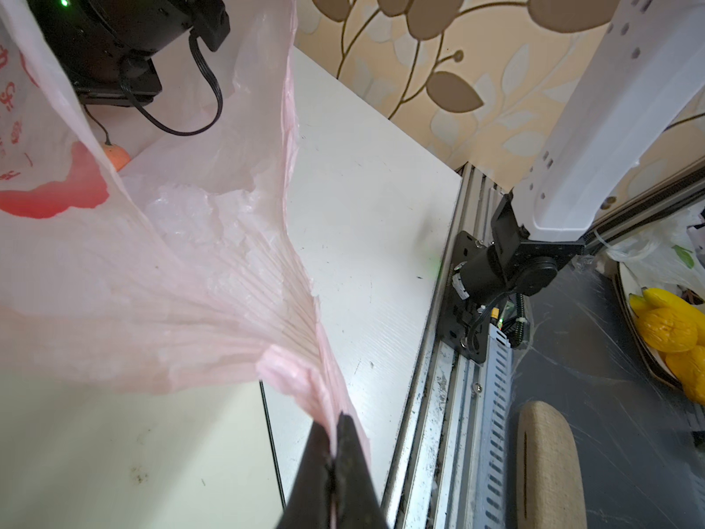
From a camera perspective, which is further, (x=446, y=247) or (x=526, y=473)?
(x=446, y=247)

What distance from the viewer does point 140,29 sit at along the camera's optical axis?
6.36 inches

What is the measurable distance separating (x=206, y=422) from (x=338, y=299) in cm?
16.8

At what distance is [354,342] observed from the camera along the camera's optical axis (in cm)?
32.0

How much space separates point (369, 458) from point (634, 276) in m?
0.667

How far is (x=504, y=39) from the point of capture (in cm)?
49.7

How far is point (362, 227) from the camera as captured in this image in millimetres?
405

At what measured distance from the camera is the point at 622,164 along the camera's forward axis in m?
0.235

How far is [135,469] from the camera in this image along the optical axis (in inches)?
7.49

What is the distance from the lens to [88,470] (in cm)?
17.9

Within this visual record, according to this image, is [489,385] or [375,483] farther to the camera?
[489,385]

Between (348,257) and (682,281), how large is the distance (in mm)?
650

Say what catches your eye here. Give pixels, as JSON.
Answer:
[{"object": "orange ball", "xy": [117, 155]}]

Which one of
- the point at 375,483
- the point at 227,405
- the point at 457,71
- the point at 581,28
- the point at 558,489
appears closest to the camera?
the point at 227,405

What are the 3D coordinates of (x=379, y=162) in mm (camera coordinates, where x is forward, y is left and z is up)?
(495, -43, 158)

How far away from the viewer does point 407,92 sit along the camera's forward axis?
0.600 metres

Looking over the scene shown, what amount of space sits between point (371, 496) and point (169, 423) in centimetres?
21.1

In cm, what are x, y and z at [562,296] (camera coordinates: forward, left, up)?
(54.5, -36.8, -5.2)
